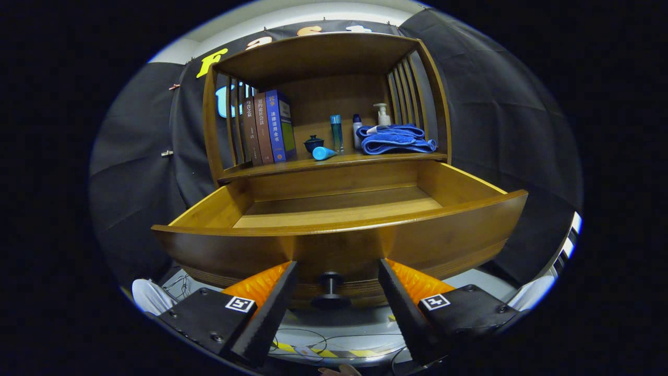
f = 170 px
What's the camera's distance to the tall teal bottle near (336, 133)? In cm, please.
Looks like 53.6 centimeters.
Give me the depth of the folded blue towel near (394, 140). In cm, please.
Maybe 34.8 centimeters.
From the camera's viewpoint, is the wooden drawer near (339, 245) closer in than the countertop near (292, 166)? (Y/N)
Y
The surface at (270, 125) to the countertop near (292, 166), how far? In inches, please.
The distance is about 9.3 inches.
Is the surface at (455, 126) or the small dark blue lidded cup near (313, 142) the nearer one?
That's the small dark blue lidded cup near (313, 142).
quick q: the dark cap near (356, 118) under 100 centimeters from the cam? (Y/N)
Y
